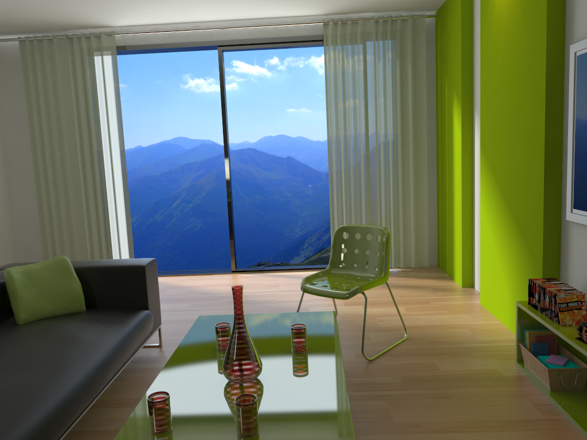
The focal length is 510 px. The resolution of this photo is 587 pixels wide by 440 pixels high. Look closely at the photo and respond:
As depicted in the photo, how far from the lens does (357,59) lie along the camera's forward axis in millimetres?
5149

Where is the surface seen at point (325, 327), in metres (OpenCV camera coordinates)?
(0.17, 0.57, 2.71)

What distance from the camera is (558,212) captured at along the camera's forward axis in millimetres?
2921

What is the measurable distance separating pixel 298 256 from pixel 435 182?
673 cm

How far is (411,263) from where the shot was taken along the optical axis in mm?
5393

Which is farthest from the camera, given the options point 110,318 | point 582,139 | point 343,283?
point 343,283

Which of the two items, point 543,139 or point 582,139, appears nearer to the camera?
point 582,139

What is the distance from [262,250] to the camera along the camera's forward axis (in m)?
11.8

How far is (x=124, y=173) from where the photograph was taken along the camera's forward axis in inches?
211

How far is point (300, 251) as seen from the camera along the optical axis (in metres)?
11.8

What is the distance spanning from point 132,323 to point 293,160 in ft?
29.2

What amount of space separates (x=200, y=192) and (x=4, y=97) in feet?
20.4

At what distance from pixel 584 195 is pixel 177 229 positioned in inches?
386

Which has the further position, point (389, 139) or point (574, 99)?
point (389, 139)

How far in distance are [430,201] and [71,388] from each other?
164 inches

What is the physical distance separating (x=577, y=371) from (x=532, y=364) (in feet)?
0.79

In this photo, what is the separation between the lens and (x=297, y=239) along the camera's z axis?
11.8m

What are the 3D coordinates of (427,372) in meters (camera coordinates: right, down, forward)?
(0.77, 0.87, 2.91)

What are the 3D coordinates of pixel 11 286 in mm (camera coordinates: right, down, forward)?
(-1622, 380, 2921)

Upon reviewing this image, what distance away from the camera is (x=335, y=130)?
5215mm

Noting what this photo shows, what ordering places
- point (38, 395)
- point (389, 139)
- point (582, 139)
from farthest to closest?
point (389, 139)
point (582, 139)
point (38, 395)

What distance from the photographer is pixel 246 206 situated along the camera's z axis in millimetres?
11703

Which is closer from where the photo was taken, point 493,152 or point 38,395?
point 38,395
